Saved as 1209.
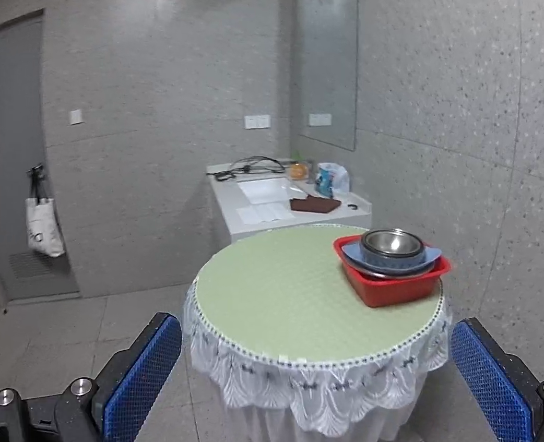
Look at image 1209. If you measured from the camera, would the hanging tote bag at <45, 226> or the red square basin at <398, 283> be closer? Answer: red square basin
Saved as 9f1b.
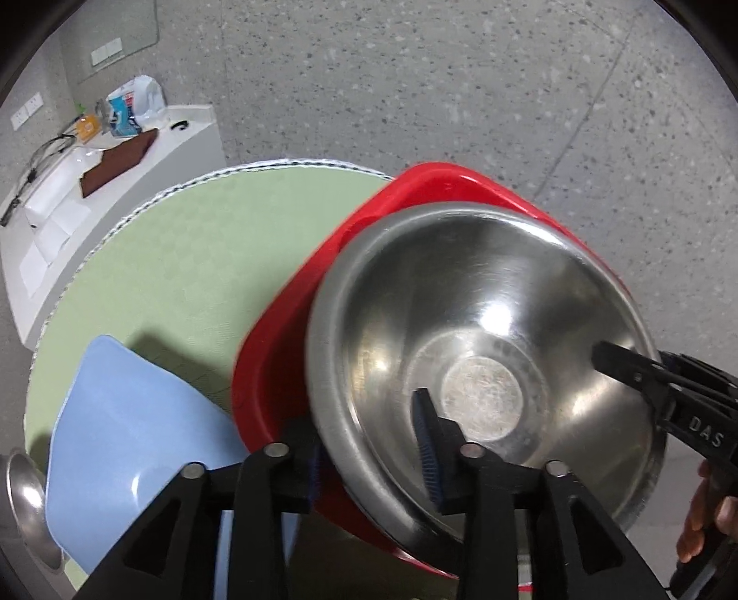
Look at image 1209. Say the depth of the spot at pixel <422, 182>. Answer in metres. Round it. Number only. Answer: 0.99
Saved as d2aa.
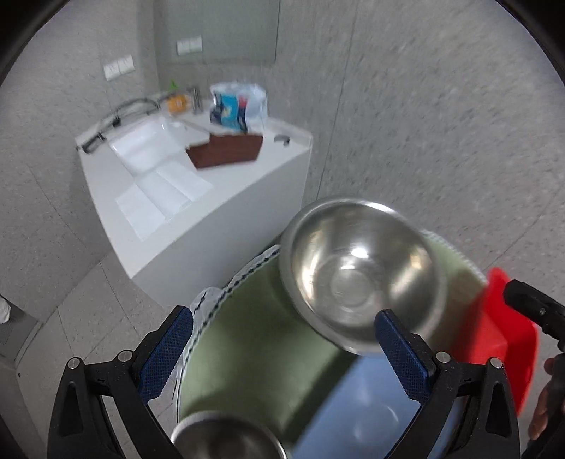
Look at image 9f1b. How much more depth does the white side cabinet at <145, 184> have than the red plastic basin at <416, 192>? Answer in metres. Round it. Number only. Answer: 0.20
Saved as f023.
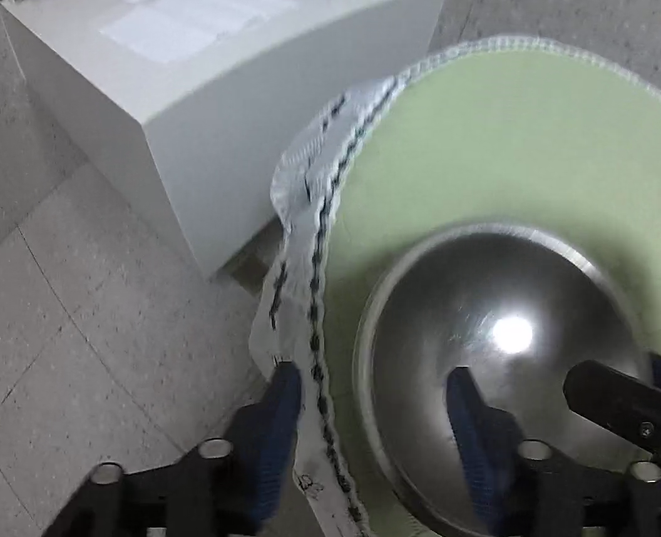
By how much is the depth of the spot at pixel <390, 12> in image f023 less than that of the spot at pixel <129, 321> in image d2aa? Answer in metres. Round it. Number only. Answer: 0.47
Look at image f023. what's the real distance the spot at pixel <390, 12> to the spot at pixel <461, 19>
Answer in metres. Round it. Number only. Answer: 0.17
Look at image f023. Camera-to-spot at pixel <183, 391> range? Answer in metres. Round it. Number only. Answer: 0.93
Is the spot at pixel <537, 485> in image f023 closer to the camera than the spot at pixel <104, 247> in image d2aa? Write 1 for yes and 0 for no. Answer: 1
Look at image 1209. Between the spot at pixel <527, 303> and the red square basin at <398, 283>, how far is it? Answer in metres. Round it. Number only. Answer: 0.41
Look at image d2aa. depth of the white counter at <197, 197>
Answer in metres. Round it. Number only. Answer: 0.50
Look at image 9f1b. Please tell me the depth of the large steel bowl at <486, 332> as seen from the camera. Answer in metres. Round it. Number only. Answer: 0.19
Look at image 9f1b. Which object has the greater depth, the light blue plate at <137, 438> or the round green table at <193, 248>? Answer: round green table
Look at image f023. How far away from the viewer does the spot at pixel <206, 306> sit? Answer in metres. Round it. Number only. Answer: 1.03
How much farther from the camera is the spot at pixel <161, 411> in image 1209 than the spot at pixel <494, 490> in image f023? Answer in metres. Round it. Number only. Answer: 1.24
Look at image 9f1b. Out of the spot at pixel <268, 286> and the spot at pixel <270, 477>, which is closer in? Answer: spot at pixel <270, 477>
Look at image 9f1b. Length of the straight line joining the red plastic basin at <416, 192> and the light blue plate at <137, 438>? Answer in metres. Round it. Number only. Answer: 0.25
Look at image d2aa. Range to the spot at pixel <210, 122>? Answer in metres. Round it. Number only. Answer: 0.67
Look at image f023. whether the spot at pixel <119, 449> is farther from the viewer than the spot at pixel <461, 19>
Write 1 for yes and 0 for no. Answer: 1
